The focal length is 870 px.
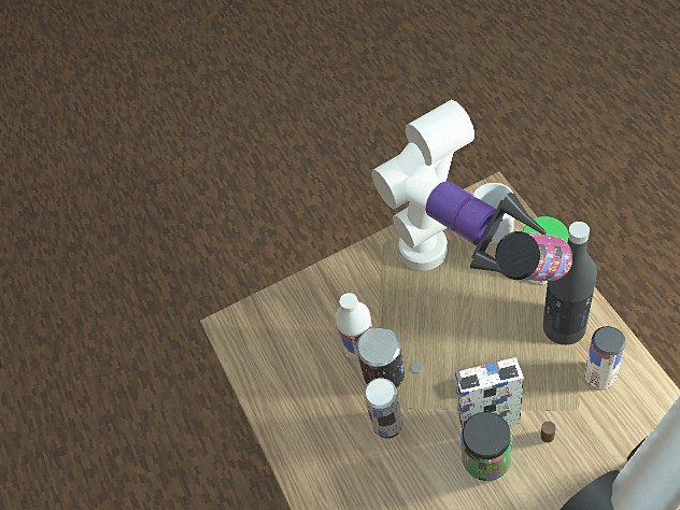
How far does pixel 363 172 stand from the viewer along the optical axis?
113.05 inches

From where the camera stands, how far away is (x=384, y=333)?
1469 millimetres

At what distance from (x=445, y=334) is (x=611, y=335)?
310mm

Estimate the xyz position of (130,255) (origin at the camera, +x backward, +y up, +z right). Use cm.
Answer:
(-281.5, -0.2, -67.2)

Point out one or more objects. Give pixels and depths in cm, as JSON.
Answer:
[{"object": "bottle", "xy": [352, 323], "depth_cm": 146.4}, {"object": "can", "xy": [381, 355], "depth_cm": 144.6}, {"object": "box", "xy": [491, 391], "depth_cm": 133.0}]

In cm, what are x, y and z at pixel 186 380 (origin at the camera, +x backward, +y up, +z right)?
(-253.4, -36.4, -44.5)

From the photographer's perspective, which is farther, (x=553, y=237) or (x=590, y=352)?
(x=590, y=352)

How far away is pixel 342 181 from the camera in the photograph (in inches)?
112.73

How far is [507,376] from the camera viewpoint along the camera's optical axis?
1.320 metres

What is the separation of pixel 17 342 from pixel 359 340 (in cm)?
159.7

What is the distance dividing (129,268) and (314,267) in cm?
125.4

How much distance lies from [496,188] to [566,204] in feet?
3.658

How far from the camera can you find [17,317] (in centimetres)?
274.1

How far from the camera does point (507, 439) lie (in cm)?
133.7

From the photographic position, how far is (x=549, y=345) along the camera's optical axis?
1.533m

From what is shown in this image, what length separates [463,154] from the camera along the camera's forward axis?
2.856m
